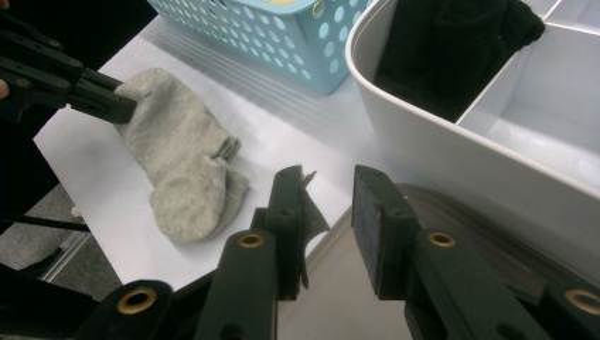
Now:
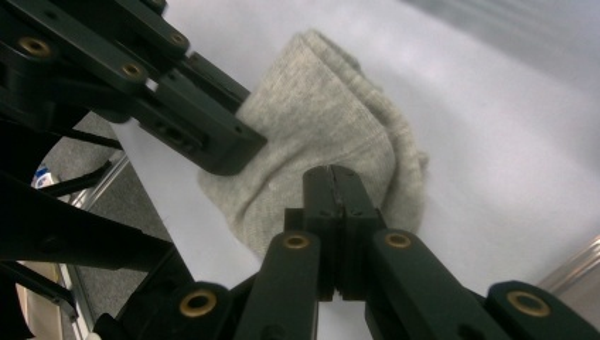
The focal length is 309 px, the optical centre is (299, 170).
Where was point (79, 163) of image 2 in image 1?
[25, 254]
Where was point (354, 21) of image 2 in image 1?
[226, 115]
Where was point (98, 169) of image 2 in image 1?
[46, 257]
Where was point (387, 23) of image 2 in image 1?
[242, 115]
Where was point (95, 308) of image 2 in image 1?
out of view
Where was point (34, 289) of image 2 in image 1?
out of view
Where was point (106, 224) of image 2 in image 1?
[58, 289]
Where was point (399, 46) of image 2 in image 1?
[248, 127]
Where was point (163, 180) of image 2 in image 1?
[106, 227]
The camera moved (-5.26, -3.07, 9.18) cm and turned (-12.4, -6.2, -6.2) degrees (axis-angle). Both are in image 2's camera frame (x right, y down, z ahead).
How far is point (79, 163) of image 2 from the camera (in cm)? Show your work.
In image 1: (25, 254)
Lens distortion: small
Without the rotation = (25, 254) rotated by (12.4, 6.2, 6.2) degrees = (82, 156)
Parallax in y = 156 - 163 = -7 px, too small to triangulate
Depth ≈ 136.5 cm
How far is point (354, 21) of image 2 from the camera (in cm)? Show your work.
In image 1: (226, 115)
Lens distortion: small
Without the rotation = (226, 115) rotated by (12.4, 6.2, 6.2) degrees = (267, 38)
Parallax in x = 267 - 354 = -87 px
Pixels from centre = 267 - 299 = -32 px
Depth = (focal length · move right - pixels from centre · move ahead) / parallax = (309 · (-5.26) - (-32) · 9.18) / (-87) = (-1625.34 - (-293.76)) / (-87) = -1331.58 / (-87) = 15.3 cm
